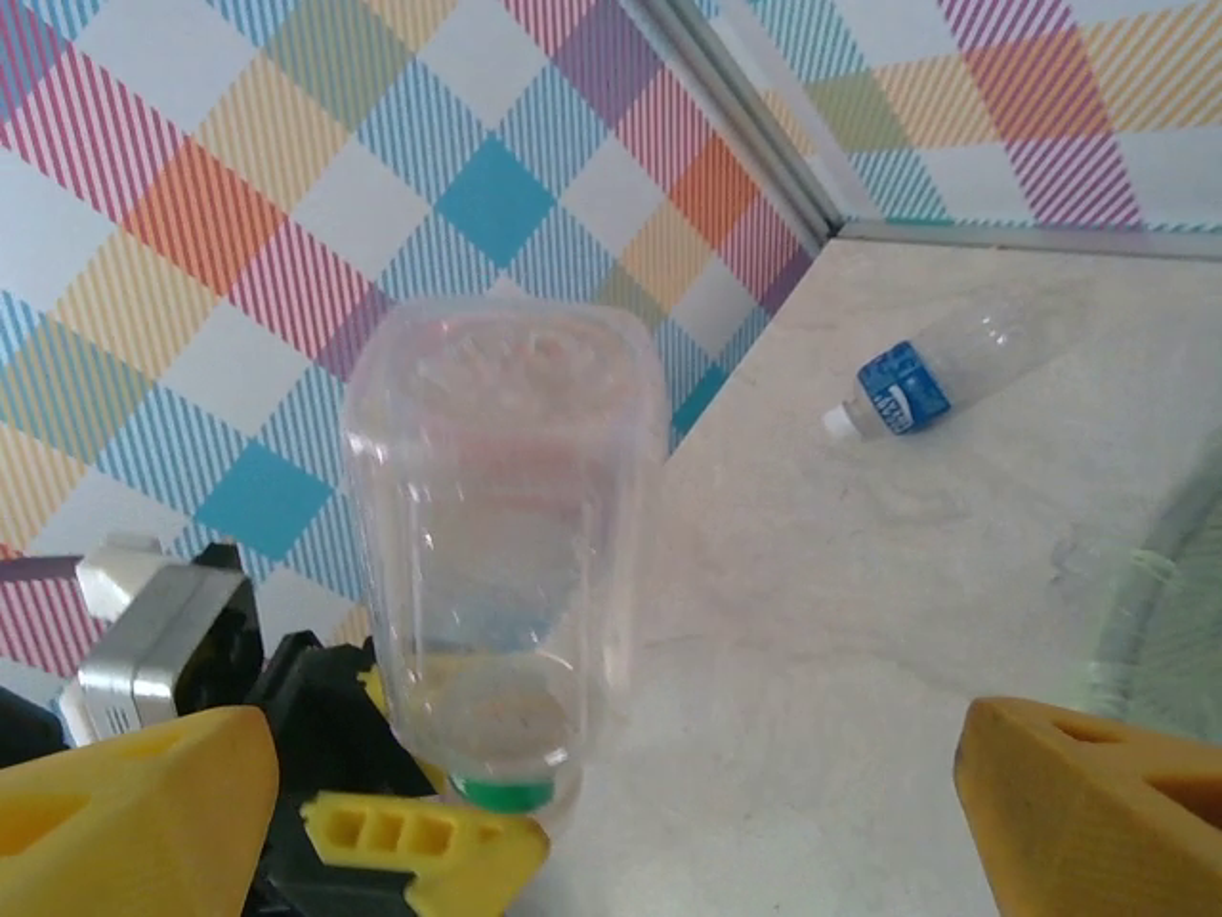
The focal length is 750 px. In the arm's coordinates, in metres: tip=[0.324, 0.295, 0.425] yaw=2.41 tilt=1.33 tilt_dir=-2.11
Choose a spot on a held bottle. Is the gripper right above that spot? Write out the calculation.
Held bottle: at (508, 554)
Where the gripper would land: below the image
Error right in the image: about -0.027 m
Error up in the image: about 0.047 m
Image right, in the arm's axes = (cos(yaw), sin(yaw)) = (cos(2.41), sin(2.41)) = (-0.744, 0.668)
Image up, in the arm's axes = (-sin(yaw), cos(yaw)) = (-0.668, -0.744)
Move = error right * image right + error up * image up = -0.027 * (-0.744, 0.668) + 0.047 * (-0.668, -0.744) = (-0.011, -0.053) m
New position = tip + move = (0.324, 0.295) + (-0.011, -0.053) = (0.313, 0.242) m
Distance to move = sqrt((-0.011)^2 + (-0.053)^2) = 0.054 m
Lined up (within 0.02 m)? 0.054 >= 0.02, so no
